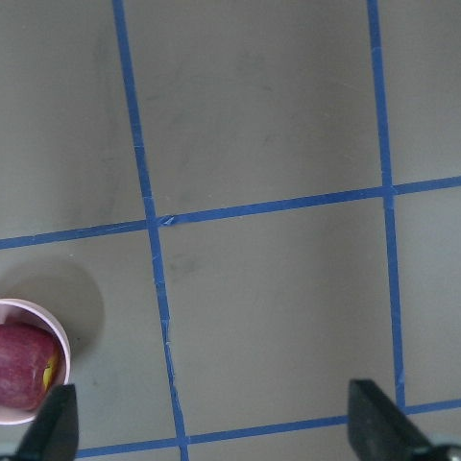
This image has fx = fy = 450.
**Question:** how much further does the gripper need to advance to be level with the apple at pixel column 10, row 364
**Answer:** 219 mm

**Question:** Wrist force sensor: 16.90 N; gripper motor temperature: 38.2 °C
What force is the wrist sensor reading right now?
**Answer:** The wrist force sensor reads 16.90 N.

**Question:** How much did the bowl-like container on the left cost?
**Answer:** I can't tell its price from a photo.

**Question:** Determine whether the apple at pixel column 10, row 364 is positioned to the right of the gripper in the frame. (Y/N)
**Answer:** N

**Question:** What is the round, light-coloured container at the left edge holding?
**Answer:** A dark red, fruit-like object

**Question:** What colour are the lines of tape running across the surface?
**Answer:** Blue

